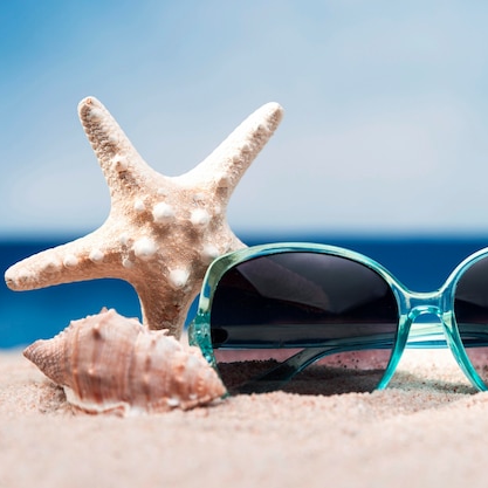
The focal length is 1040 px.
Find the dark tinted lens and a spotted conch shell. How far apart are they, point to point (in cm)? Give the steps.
Dark tinted lens: pixel (302, 324), depth ~ 34.8 cm
Spotted conch shell: pixel (124, 368), depth ~ 30.3 cm
Gap across the image ~ 5.2 cm
Depth gap = 34.8 - 30.3 = 4.5 cm
Distance = sqrt(gap across the image**2 + depth gap**2) = sqrt(5.2**2 + 4.5**2) = 6.9 cm
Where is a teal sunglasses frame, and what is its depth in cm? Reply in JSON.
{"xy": [438, 309], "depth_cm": 35.5}
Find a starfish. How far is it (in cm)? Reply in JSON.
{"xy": [152, 219], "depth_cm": 35.7}
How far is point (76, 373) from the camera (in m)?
0.308
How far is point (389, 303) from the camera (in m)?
0.351
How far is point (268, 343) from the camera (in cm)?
34.4
